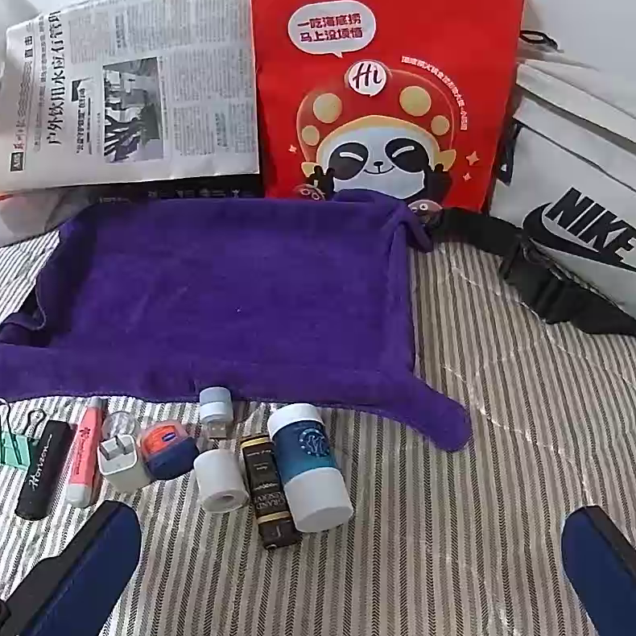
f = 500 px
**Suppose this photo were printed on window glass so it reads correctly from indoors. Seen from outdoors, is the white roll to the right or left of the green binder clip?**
left

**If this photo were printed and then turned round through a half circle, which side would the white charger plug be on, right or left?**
right

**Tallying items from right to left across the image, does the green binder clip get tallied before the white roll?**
no

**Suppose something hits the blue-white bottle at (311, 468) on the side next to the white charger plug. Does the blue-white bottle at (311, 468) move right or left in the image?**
right

